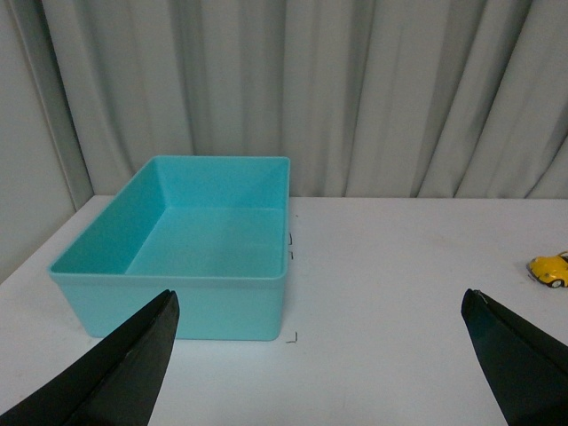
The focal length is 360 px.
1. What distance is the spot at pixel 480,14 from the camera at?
52cm
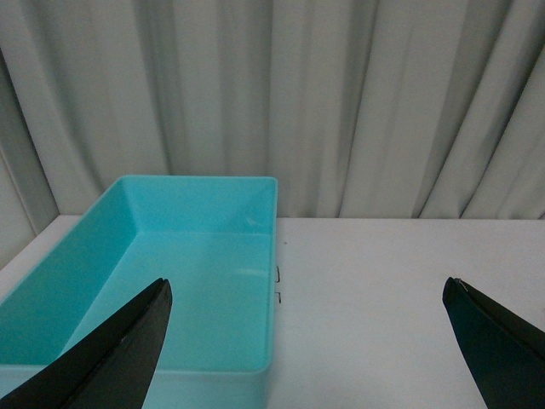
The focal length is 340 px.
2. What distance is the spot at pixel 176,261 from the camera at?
50cm
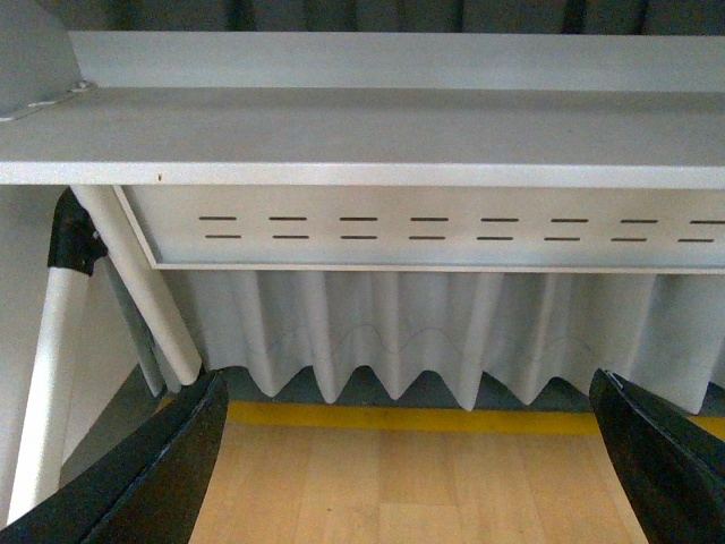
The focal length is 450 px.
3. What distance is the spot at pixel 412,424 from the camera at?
82cm
